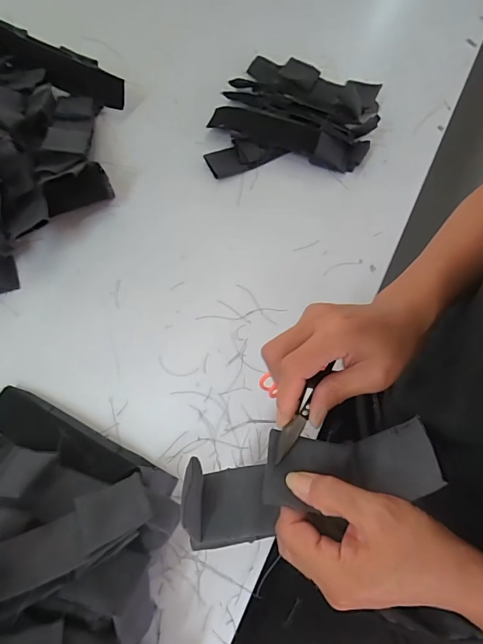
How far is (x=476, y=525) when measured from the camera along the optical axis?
24.0cm

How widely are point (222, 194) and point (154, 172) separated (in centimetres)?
9.4

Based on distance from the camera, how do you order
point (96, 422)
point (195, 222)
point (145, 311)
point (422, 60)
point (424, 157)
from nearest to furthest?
1. point (96, 422)
2. point (145, 311)
3. point (195, 222)
4. point (424, 157)
5. point (422, 60)

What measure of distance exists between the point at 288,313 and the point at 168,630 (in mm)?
318

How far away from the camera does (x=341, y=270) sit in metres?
0.485

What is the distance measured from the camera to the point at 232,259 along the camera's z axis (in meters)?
0.489

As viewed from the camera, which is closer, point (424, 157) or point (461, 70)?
point (424, 157)

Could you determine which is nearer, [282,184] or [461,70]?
[282,184]

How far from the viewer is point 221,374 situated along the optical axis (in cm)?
42.9

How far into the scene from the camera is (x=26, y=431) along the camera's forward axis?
0.384 m

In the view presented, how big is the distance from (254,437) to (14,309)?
294mm

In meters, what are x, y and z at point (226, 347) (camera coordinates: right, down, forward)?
(-0.017, 0.028, 0.442)

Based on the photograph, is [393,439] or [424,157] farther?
[424,157]

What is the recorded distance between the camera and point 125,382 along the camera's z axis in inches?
16.66

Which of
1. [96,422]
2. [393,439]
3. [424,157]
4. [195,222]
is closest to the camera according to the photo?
[393,439]

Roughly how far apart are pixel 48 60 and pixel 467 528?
68.7cm

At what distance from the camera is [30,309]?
0.444 meters

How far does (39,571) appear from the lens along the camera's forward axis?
0.908 ft

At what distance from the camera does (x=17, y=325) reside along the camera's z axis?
43.4 centimetres

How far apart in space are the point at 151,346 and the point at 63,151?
24.3 cm

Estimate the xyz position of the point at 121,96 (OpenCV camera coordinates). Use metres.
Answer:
(-0.165, -0.309, 0.552)

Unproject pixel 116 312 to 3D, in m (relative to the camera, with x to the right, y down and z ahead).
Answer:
(-0.141, -0.011, 0.455)

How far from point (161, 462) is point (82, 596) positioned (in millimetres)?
129
